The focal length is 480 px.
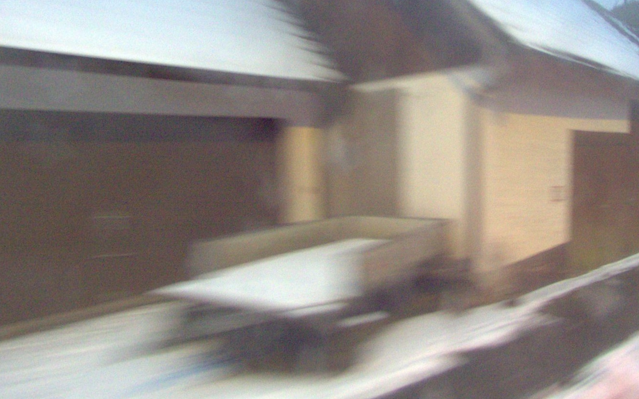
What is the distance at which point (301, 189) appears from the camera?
24.0 feet

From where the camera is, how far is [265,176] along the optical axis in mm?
7135

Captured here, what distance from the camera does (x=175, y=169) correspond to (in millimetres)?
6227

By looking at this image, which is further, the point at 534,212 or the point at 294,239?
the point at 534,212

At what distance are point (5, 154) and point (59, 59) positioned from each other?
1.07 metres

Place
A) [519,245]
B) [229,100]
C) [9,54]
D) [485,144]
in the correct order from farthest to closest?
[229,100] → [519,245] → [485,144] → [9,54]

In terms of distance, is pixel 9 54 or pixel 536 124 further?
pixel 536 124

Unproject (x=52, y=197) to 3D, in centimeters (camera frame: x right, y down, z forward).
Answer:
(-281, -3, 536)

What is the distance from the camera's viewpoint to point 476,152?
215 inches

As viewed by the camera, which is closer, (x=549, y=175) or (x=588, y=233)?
(x=549, y=175)

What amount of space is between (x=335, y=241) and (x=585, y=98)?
4476 mm

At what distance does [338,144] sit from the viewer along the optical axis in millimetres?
7281

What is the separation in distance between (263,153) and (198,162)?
1006 mm

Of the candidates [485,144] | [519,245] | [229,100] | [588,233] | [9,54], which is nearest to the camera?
[9,54]

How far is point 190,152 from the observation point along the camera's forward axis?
6344 millimetres

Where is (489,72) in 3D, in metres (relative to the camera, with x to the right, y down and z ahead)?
(1.95, -1.40, 5.31)

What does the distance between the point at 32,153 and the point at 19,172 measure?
218mm

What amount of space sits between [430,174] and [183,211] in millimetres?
3194

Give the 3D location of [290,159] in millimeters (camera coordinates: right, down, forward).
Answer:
(-431, -589, 7302)

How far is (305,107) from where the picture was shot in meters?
7.26

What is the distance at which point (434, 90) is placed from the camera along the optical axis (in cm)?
589

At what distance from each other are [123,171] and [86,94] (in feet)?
3.08

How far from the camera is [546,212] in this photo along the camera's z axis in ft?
20.9
